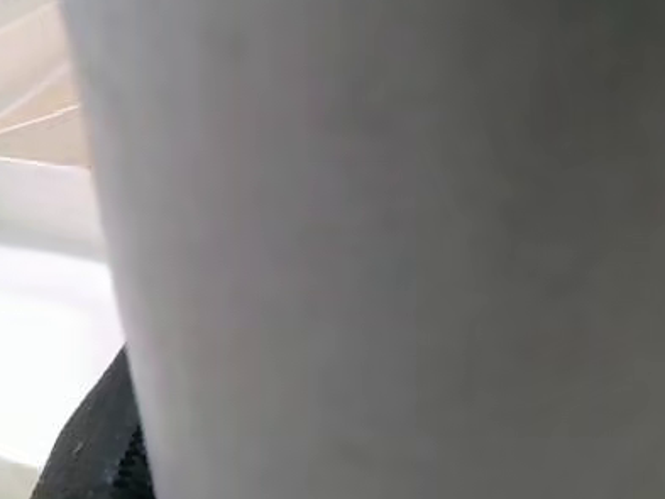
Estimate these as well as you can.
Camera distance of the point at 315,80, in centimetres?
Measured from the camera, the point at 315,80 is 4.3 cm away.
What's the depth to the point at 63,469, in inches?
Relative to the camera, the point at 63,469 sits at a depth of 2.7 in.
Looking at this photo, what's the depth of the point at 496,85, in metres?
Measured from the camera, the point at 496,85 is 0.042 m away.
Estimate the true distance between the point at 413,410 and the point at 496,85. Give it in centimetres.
Taking depth into account, the point at 413,410 and the point at 496,85 are 2.6 cm apart.
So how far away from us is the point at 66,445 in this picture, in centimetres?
The point at 66,445 is at a depth of 7.0 cm.
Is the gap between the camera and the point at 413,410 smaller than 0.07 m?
yes
